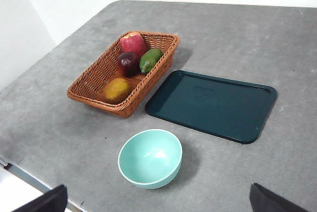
The dark tray located at (x=212, y=105) — how long is it? -> ~10.7 inches
Where along the depth axis is the red-and-purple fruit located at (x=129, y=54), counting from the camera? -> ~25.8 inches
What's the real length of the green fruit located at (x=150, y=59), longest dimension? -> ~3.0 inches
Tell me which of the bench located at (x=286, y=182) and the dark tray located at (x=212, y=105) is more distant from the lens. -> the dark tray
